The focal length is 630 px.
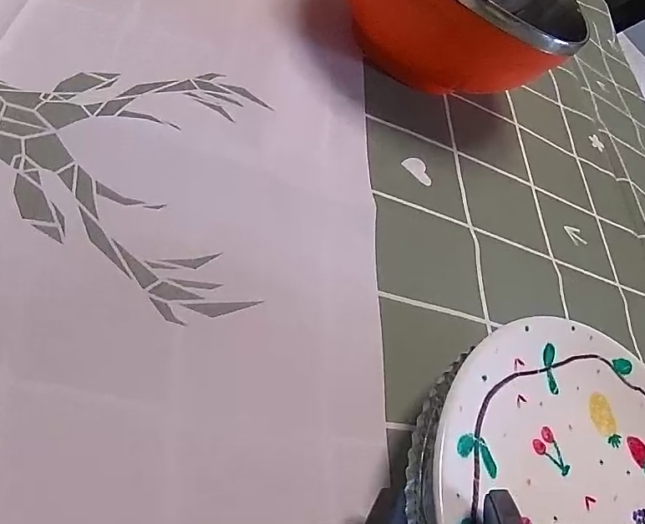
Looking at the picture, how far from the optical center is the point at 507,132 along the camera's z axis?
326mm

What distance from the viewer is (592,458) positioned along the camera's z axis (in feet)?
0.621

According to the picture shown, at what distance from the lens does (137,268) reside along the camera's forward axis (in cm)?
17.7

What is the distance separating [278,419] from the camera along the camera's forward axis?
171mm

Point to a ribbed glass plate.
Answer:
(422, 470)

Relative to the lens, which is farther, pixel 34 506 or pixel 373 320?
pixel 373 320

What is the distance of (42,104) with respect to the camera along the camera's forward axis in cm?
19.2

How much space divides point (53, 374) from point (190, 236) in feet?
0.204

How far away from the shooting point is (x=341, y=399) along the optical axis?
7.25 inches

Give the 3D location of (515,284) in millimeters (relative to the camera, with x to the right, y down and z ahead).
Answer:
(81, 9, 254)

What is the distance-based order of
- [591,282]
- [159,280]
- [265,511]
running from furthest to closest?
[591,282] → [159,280] → [265,511]

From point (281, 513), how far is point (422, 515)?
0.038 meters

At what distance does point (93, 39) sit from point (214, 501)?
6.83 inches

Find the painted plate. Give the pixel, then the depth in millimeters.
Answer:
(577, 462), 185 millimeters

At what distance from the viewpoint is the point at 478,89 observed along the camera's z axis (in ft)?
0.942

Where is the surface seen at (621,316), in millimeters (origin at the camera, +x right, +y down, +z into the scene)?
(148, 25, 284)

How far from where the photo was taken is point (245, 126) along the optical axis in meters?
0.230

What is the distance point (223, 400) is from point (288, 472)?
1.05 inches

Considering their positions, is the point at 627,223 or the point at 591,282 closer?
the point at 591,282
